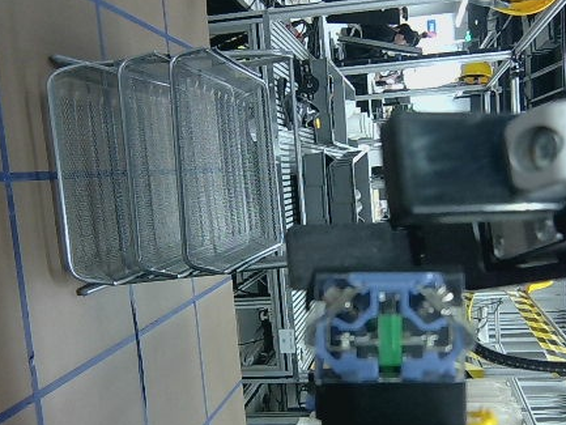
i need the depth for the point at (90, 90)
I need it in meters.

0.800

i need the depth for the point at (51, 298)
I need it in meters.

0.718

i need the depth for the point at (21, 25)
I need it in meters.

0.705

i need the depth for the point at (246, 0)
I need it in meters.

1.934

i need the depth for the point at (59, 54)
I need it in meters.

0.775

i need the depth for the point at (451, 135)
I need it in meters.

0.113

